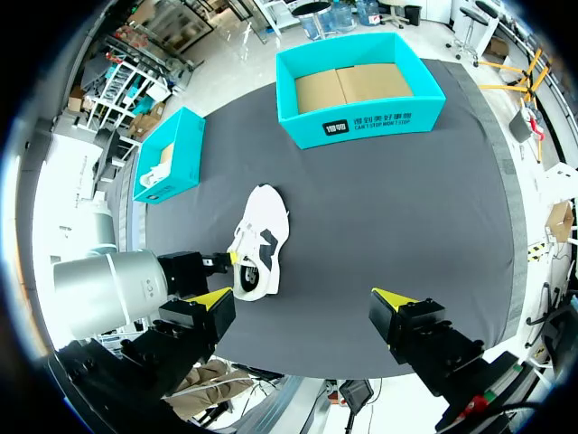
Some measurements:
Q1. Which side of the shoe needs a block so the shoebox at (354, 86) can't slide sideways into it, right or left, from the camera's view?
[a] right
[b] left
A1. [a]

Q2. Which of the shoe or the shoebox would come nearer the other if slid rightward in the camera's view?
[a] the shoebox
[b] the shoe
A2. [b]

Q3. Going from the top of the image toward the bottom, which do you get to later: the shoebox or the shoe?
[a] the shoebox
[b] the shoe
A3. [b]

